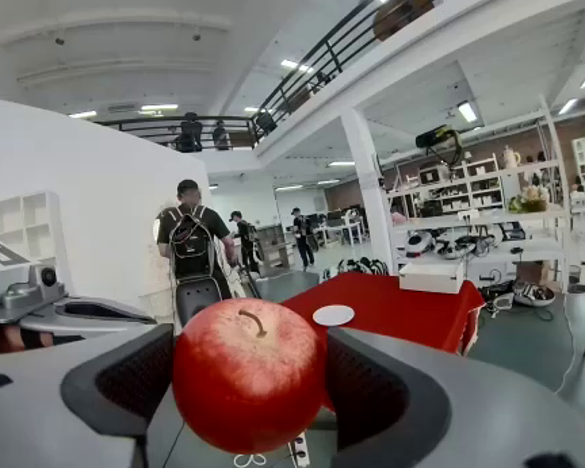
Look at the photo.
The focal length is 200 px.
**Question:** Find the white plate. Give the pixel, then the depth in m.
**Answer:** (x=333, y=315), 0.77 m

